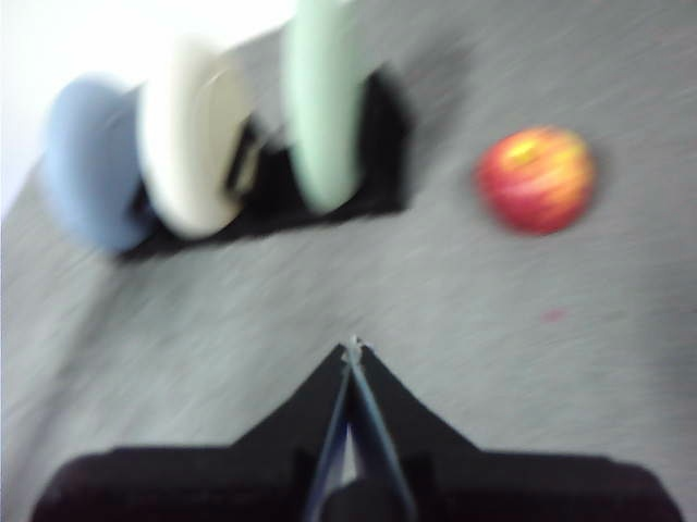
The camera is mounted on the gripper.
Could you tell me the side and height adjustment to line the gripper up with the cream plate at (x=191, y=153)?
5.7 inches left, 0.1 inches up
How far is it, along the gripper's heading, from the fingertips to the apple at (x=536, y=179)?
8.5 inches
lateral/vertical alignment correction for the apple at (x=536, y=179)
4.8 inches right, 0.1 inches up
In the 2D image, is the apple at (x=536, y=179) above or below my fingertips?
above
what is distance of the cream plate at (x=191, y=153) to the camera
17.0 inches
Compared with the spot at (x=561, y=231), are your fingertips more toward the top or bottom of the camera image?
bottom
